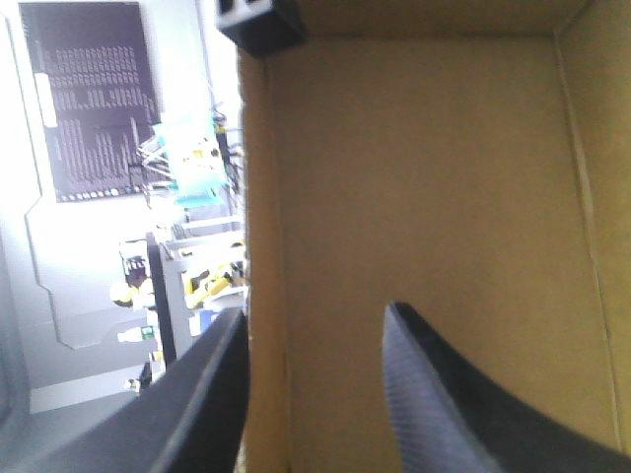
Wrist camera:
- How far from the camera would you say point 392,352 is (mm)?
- around 106 mm
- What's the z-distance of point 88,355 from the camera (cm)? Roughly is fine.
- around 273 cm
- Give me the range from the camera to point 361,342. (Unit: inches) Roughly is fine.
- around 8 in
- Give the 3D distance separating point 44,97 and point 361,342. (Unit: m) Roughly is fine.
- around 2.93 m
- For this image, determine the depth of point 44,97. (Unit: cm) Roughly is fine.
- around 264 cm
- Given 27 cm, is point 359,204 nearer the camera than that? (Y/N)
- Y
